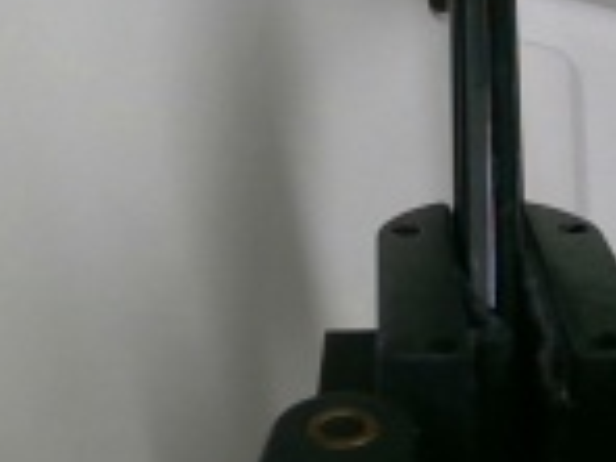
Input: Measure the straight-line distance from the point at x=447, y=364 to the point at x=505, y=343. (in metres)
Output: 0.014 m
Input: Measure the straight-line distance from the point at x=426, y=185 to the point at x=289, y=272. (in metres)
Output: 0.039 m
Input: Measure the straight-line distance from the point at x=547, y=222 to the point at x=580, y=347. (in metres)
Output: 0.033 m
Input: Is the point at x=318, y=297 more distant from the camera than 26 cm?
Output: no
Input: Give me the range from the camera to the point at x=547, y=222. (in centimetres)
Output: 10.7 cm
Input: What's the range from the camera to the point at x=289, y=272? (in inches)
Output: 7.4 in
